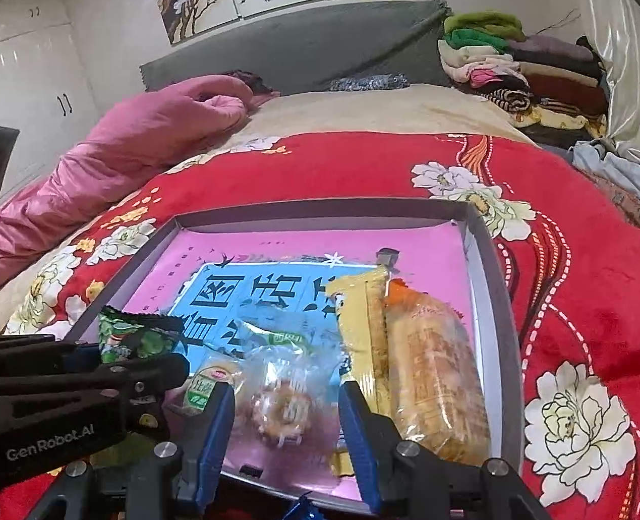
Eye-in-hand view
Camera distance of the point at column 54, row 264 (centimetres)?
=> 32.9 centimetres, roughly.
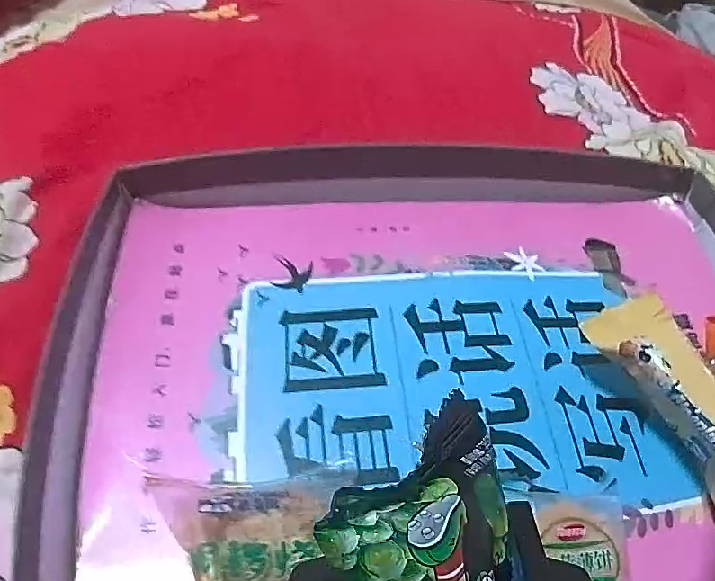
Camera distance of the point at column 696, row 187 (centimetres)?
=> 26.0 centimetres, roughly.
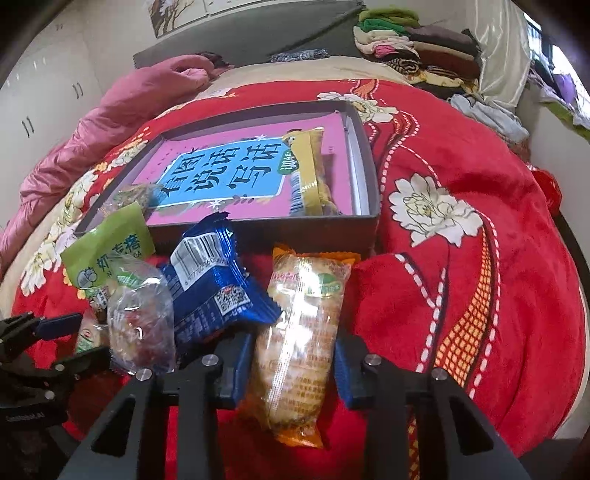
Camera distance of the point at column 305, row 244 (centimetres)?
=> 13.0 centimetres, roughly.
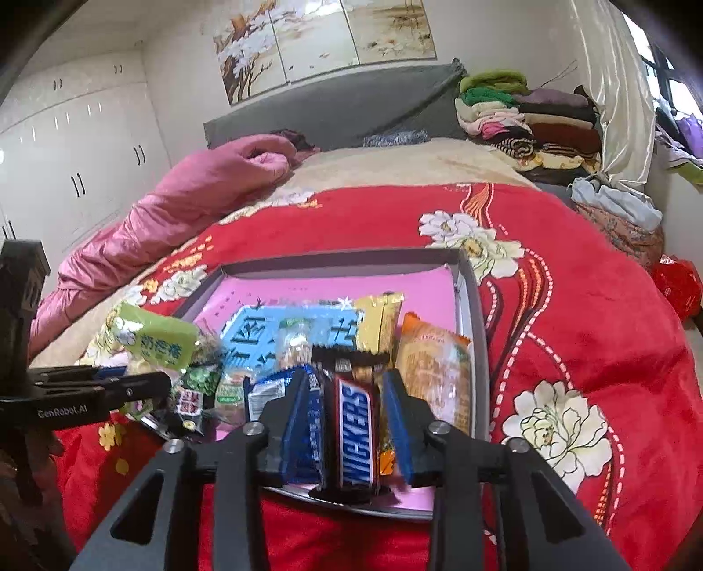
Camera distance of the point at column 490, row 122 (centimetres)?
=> 107.8 centimetres, roughly.
